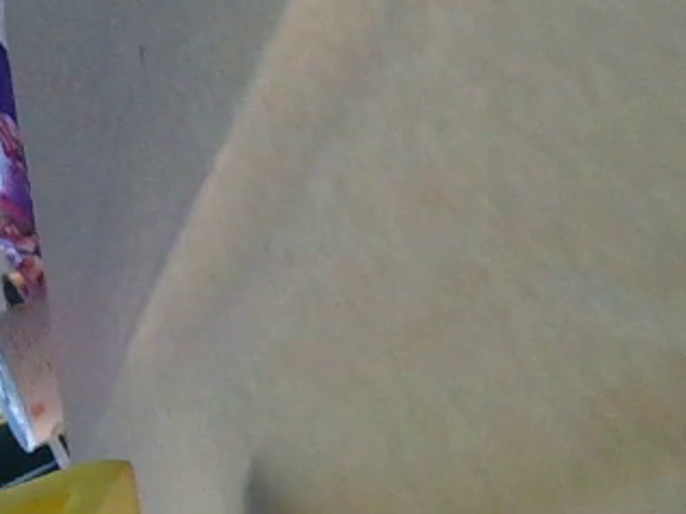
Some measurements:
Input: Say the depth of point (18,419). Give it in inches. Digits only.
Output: 17.4
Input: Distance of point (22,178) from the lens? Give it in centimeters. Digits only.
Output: 42.2
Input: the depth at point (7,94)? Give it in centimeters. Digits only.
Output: 43.1
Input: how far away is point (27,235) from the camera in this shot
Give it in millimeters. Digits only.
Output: 458
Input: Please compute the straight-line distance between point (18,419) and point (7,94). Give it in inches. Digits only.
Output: 6.7
